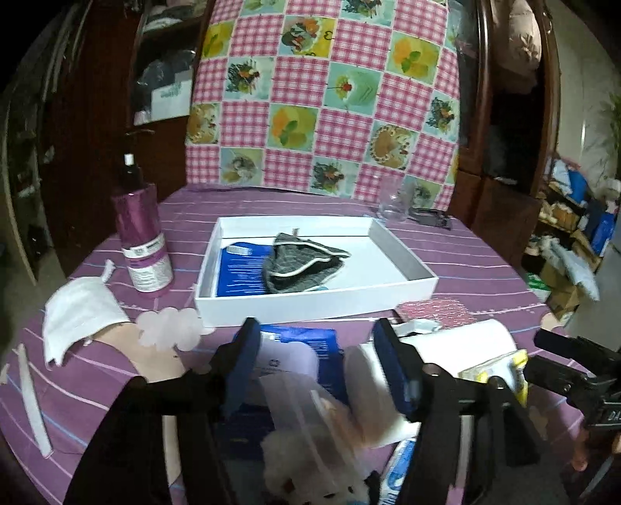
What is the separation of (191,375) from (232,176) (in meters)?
0.616

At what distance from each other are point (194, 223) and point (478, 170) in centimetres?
78.4

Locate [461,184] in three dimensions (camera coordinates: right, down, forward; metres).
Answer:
(0.442, -0.231, 0.601)

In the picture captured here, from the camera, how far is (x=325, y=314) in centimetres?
24.2

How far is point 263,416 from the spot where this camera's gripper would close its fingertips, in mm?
91

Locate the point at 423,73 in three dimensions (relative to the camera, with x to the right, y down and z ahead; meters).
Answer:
(0.248, -0.432, 0.380)

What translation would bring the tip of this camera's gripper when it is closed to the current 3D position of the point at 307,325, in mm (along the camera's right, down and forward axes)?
(-9, 31, 106)

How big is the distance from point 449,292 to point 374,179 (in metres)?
0.389

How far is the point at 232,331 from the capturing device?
0.216 m

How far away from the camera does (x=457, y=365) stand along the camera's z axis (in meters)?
0.131

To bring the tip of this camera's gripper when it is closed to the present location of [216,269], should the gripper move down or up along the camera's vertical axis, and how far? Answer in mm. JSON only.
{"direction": "up", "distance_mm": 24}

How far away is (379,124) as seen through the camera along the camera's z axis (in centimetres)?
48.6

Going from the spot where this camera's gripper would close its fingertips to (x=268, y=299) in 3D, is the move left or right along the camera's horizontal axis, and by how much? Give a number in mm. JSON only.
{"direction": "left", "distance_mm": 43}

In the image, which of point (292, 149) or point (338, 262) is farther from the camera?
point (292, 149)

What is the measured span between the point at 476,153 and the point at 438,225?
301 mm

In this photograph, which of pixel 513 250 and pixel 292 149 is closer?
pixel 292 149

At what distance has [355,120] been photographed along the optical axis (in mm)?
485

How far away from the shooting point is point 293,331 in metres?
0.221

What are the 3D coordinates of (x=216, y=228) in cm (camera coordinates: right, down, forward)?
(-14.4, -4.6, 32.1)

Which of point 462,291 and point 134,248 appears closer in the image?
point 134,248

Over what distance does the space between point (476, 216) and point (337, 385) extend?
72.3 centimetres

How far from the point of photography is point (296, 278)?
9.79 inches

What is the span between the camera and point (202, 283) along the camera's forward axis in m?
0.218

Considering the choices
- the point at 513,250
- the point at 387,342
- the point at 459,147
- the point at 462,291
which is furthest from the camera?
the point at 513,250

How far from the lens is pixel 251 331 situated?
0.101 metres

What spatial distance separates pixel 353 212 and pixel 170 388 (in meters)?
0.519

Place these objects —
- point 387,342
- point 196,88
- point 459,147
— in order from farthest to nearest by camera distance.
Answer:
point 459,147 > point 196,88 > point 387,342
